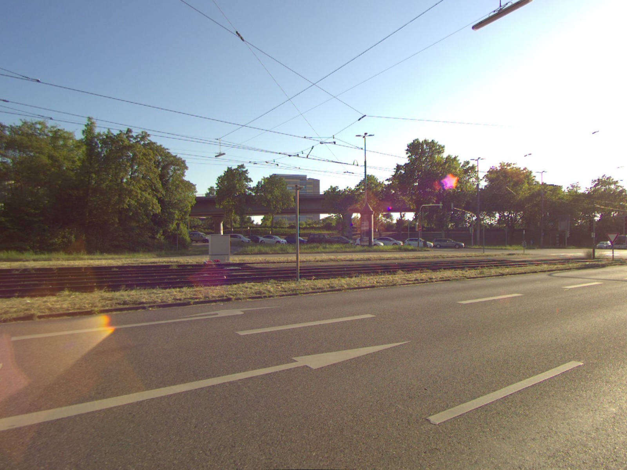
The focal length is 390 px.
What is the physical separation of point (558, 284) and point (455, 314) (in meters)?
7.37

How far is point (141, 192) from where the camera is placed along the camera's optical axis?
3666cm

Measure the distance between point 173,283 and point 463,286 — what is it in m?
8.82

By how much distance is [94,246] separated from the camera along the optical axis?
3278 centimetres

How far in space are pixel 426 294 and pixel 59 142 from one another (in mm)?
42828

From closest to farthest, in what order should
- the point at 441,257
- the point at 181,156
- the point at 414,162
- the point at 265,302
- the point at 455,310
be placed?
1. the point at 455,310
2. the point at 265,302
3. the point at 441,257
4. the point at 181,156
5. the point at 414,162

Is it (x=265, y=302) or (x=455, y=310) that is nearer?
(x=455, y=310)

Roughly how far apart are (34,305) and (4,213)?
28.6 meters

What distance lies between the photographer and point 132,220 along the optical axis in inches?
1669

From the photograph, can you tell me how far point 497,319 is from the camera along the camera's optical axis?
7163 mm

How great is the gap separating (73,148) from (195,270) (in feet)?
108

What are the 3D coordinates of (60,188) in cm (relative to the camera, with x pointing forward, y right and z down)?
(3331, -2194, -384)

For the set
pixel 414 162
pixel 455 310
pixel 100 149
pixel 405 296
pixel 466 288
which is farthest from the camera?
pixel 414 162

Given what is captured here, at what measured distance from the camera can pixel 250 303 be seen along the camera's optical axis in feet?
28.1

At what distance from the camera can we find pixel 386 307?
8055 mm

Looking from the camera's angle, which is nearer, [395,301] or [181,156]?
[395,301]

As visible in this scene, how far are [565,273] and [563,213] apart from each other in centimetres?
6954

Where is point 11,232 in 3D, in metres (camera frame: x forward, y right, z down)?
(30.23, -23.79, -0.17)

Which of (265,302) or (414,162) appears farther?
(414,162)

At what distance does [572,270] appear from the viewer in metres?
18.5

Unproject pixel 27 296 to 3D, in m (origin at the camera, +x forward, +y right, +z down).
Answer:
(8.19, -6.13, 1.27)

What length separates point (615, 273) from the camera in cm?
1671

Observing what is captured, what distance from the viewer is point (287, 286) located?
35.9 feet
